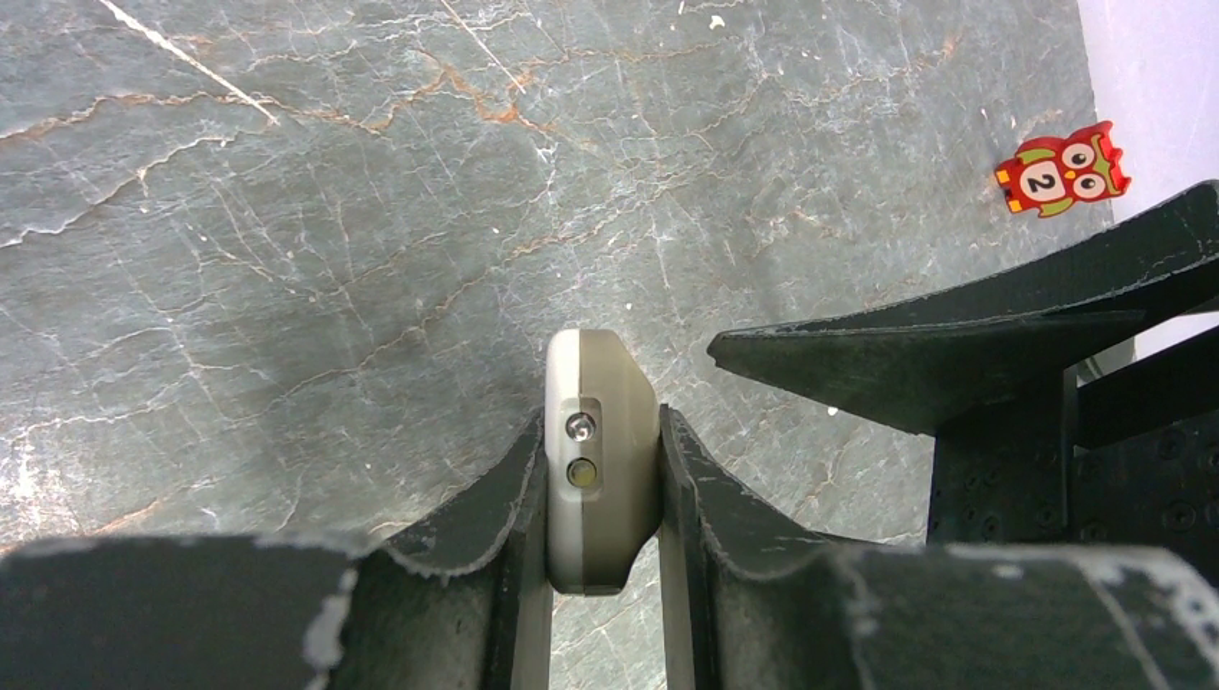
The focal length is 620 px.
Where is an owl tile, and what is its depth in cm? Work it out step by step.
Location: (1064, 173)
Opposite edges: (1050, 137), (1071, 204)
Size in the image = sqrt((1071 - 1050)^2 + (204 - 137)^2) = 70 px
Real size: about 4.9 cm
Depth = focal length * real size / size in the image = 620 * 4.9 / 70 = 43.4 cm
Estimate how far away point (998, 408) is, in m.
0.169
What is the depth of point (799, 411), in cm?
30.8
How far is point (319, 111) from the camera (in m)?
0.194
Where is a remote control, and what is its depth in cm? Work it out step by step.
Location: (597, 460)
Opposite edges: (599, 329), (604, 593)
Size in the image = sqrt((604 - 599)^2 + (593 - 329)^2) = 264 px
Real size: about 4.7 cm
Depth = focal length * real size / size in the image = 620 * 4.7 / 264 = 11.0 cm
